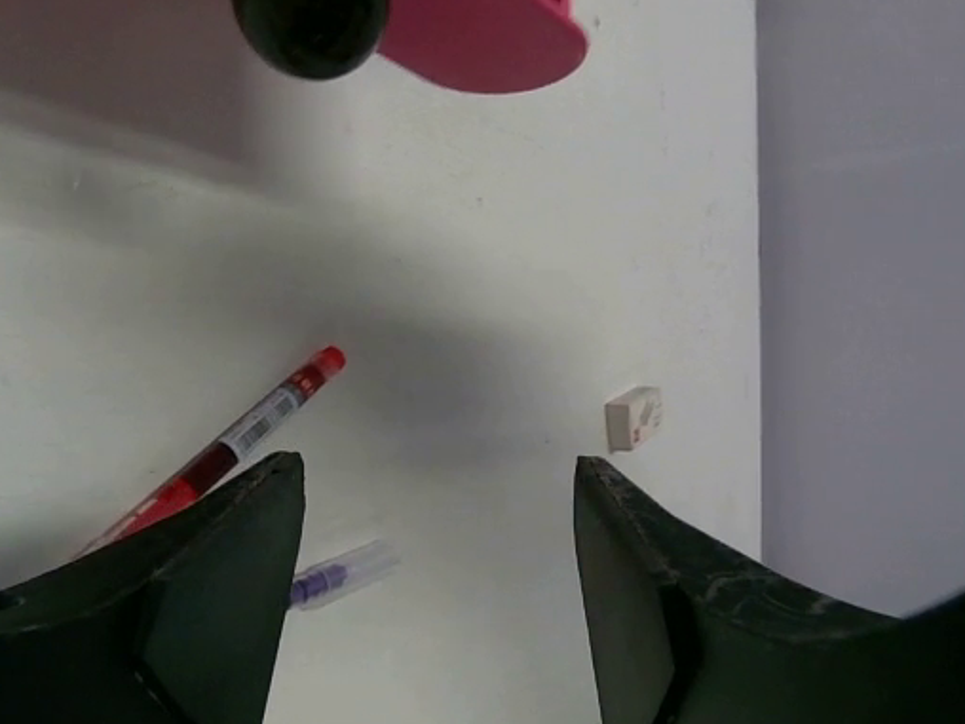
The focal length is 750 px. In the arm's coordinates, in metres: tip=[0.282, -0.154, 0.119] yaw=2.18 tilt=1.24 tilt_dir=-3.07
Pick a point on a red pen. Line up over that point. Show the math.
Red pen: pixel (259, 422)
Going straight down, the gripper lands at: (126, 459)
Offset right in the image ≈ 0.043 m
Offset up in the image ≈ 0.011 m
Image right, in the arm's axes = (cos(yaw), sin(yaw)) = (cos(2.18), sin(2.18)) = (-0.572, 0.820)
Image up, in the arm's axes = (-sin(yaw), cos(yaw)) = (-0.820, -0.572)
Move = offset right * image right + offset up * image up = 0.043 * (-0.572, 0.820) + 0.011 * (-0.820, -0.572) = (-0.034, 0.029) m
Goal = tip + move = (0.282, -0.154) + (-0.034, 0.029) = (0.248, -0.125) m
Length of the move = sqrt((-0.034)^2 + 0.029^2) = 0.045 m
Lined up already (within 0.02 m)? 0.045 >= 0.02, so no
